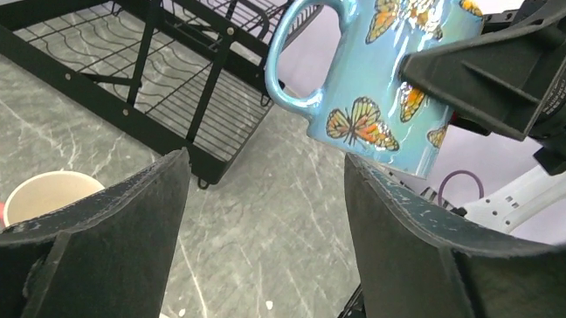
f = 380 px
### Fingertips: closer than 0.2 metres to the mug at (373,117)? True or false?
true

